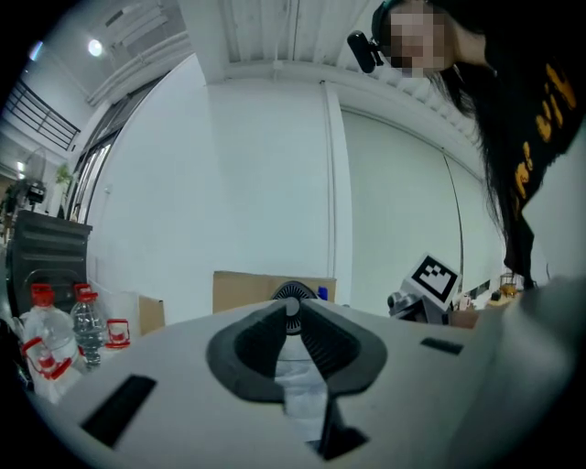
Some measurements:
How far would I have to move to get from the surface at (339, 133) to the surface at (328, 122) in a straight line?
Just about 142 mm.

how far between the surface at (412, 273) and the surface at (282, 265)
Estimated: 569 mm.

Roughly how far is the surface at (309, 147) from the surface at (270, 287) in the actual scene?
I'd say 826 mm.

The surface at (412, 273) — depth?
It's about 140 mm away.

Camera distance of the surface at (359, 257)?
About 871 mm.

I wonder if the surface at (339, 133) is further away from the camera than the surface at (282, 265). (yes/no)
yes

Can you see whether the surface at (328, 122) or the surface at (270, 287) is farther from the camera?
The farther one is the surface at (328, 122).

